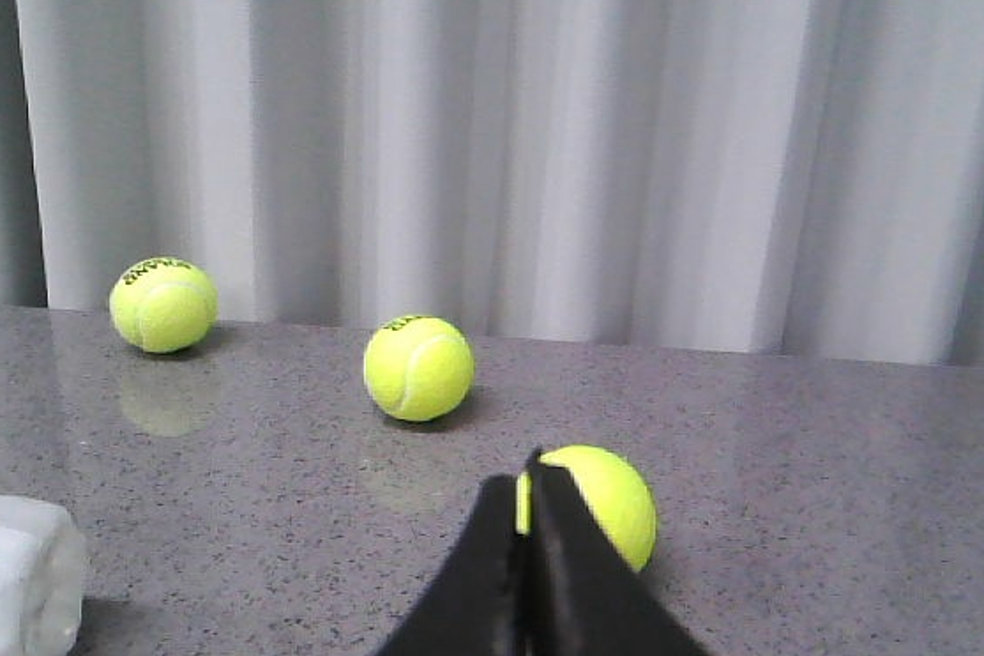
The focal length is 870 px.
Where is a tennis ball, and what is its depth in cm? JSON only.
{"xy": [417, 356], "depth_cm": 51.6}
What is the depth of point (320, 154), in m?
0.675
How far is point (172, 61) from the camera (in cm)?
64.8
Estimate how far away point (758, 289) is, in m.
0.680
